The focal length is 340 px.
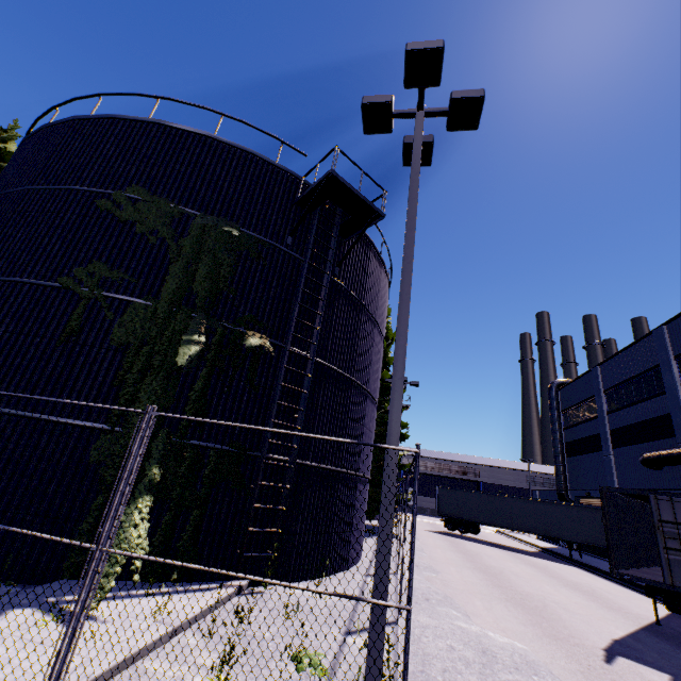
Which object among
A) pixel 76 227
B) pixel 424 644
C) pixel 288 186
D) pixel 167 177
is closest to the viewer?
pixel 424 644

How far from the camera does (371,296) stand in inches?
564

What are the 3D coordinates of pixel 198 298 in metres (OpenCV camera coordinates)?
(-3.78, -1.12, 9.05)

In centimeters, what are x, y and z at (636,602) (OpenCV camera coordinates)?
(1195, 1058, 1373)

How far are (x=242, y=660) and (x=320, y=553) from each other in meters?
5.20

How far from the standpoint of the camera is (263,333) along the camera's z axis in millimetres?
9805

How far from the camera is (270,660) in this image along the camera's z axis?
5.12 meters

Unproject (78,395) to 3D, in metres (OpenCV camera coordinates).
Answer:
(-5.87, 1.23, 7.62)

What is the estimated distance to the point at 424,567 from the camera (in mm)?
13602

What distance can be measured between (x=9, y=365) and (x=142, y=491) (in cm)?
444

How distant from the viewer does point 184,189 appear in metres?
10.1

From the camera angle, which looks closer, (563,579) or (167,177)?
(167,177)

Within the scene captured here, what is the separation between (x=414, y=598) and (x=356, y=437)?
4859mm

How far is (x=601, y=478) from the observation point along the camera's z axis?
2800cm

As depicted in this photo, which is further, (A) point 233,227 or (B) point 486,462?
(B) point 486,462

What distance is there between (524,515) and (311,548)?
23291 millimetres

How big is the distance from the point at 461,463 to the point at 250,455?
182 ft

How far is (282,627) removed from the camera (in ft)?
20.6

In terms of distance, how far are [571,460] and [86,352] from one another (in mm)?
39488

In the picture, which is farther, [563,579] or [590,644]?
[563,579]

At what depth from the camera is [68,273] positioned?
861 centimetres

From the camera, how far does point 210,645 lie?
5266mm

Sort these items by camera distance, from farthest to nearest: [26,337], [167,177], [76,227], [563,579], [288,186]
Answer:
[563,579], [288,186], [167,177], [76,227], [26,337]
